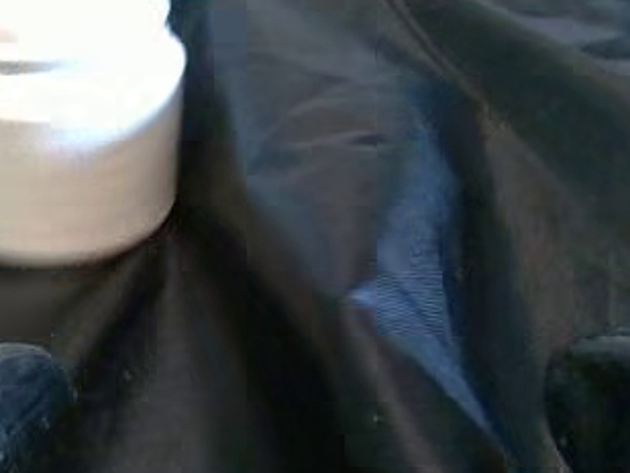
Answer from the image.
Q: How much distance separates the camera from the spot at <147, 388> (centimetres)?
A: 13.5 cm.
Q: Between the spot at <147, 388> and the spot at <268, 445>, what's the distance (centimetres)?
A: 2.4 cm.
Q: Distance of the spot at <620, 347> from the lens (centimetres)?
A: 9.1 cm.
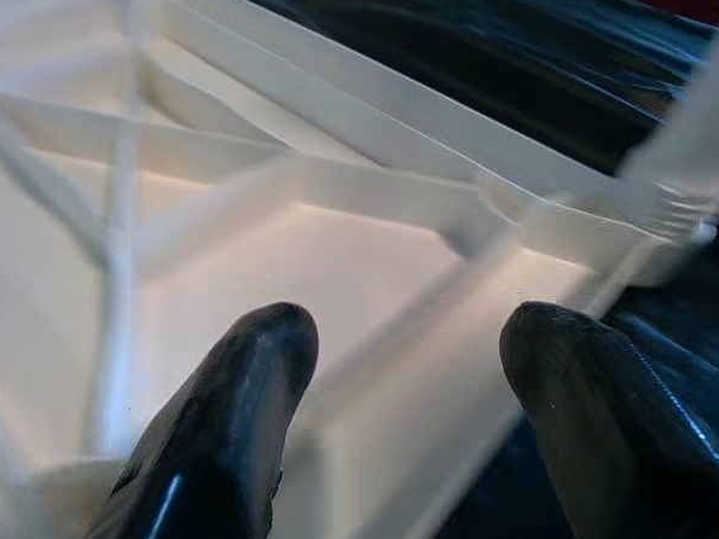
Q: How much distance separates the camera from the spot at <560, 383> (centimetres)?
A: 7.5 cm.
Q: Between the spot at <262, 92> and the spot at <625, 341>, what's the distance (centimetres)?
A: 24.5 cm.
Q: Distance of the spot at <583, 429> from the lens (centimetres)?
A: 7.1 cm.
